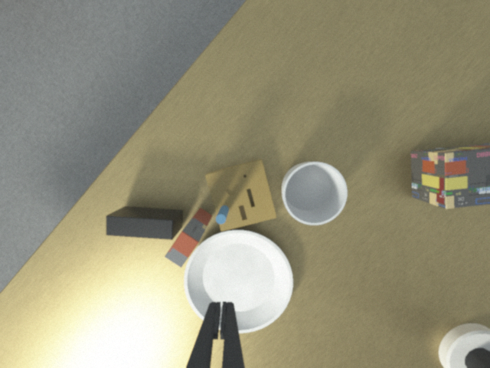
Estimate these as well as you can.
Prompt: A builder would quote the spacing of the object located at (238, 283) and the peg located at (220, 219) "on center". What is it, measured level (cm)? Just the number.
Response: 10.7

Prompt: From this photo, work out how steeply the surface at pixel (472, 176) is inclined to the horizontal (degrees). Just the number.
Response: 0

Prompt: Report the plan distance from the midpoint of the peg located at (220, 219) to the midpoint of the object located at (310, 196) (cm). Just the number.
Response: 11.8

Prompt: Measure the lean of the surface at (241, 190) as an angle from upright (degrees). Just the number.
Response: 90

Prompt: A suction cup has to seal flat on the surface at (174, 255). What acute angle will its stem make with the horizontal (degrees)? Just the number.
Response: 90

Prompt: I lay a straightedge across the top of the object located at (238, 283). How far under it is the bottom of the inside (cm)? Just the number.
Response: 1.5

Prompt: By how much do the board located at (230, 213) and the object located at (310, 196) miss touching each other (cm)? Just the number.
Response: 1.5

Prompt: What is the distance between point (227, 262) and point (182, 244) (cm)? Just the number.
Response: 13.3

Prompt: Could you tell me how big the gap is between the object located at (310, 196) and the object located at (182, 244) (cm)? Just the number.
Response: 10.1

